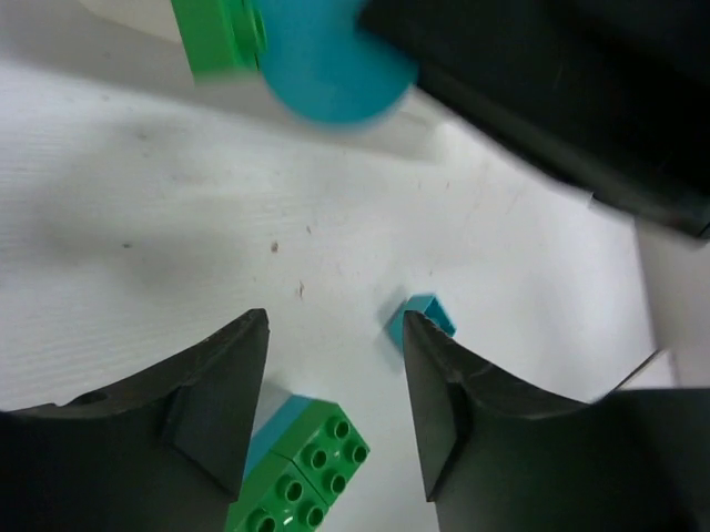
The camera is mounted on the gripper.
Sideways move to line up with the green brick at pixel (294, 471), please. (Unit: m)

Approximately 0.020 meters left.

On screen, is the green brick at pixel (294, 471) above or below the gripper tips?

In the camera image, the green brick at pixel (294, 471) is below the gripper tips.

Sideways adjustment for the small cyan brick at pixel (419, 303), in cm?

Roughly 4.6 centimeters right for the small cyan brick at pixel (419, 303).

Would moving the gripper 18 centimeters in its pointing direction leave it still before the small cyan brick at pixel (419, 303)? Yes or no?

no

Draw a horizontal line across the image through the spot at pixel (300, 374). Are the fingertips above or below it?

In the image, the fingertips are above the spot at pixel (300, 374).

